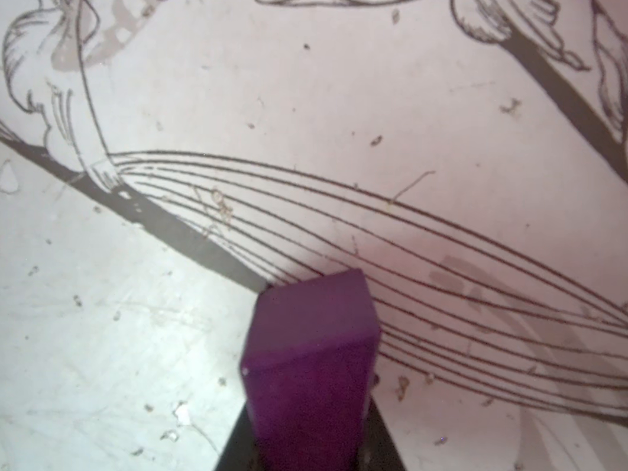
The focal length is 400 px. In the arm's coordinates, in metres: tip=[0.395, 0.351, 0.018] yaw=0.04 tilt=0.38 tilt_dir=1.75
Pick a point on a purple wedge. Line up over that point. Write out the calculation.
Purple wedge: at (310, 361)
Where the gripper would land: (310, 406)
Error right in the image ≈ 0.001 m
Error up in the image ≈ 0.023 m
Image right, in the arm's axes = (cos(yaw), sin(yaw)) = (cos(0.04), sin(0.04)) = (0.999, 0.040)
Image up, in the arm's axes = (-sin(yaw), cos(yaw)) = (-0.040, 0.999)
Move = error right * image right + error up * image up = 0.001 * (0.999, 0.040) + 0.023 * (-0.040, 0.999) = (0.000, 0.023) m
Goal = tip + move = (0.395, 0.351) + (0.000, 0.023) = (0.395, 0.374) m
Distance to move = sqrt(0.000^2 + 0.023^2) = 0.023 m
Lined up before the move (within 0.02 m)? 0.023 >= 0.02, so no
